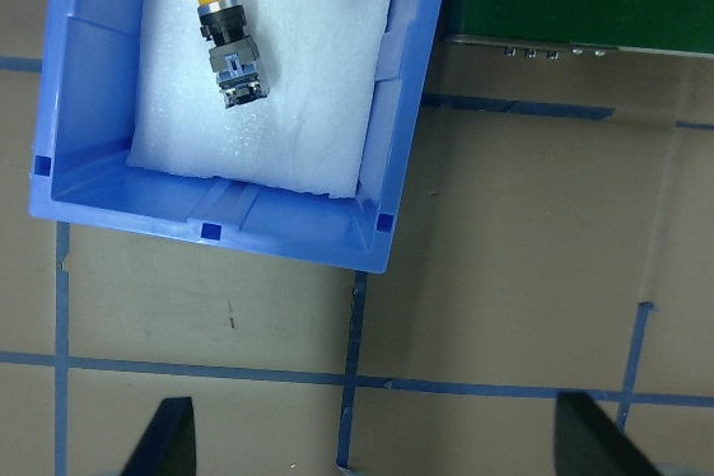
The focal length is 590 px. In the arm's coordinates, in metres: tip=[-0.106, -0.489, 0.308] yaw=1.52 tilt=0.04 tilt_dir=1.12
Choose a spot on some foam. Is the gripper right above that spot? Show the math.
Foam: at (316, 10)
Going straight down, the gripper lands at: (335, 260)
Error right in the image ≈ -0.006 m
Error up in the image ≈ 0.152 m
Image right, in the arm's axes = (cos(yaw), sin(yaw)) = (cos(1.52), sin(1.52)) = (0.051, 0.999)
Image up, in the arm's axes = (-sin(yaw), cos(yaw)) = (-0.999, 0.051)
Move = error right * image right + error up * image up = -0.006 * (0.051, 0.999) + 0.152 * (-0.999, 0.051) = (-0.152, 0.002) m
Goal = tip + move = (-0.106, -0.489) + (-0.152, 0.002) = (-0.258, -0.487) m
Distance to move = sqrt((-0.152)^2 + 0.002^2) = 0.152 m
Lined up (within 0.02 m)? 0.152 >= 0.02, so no
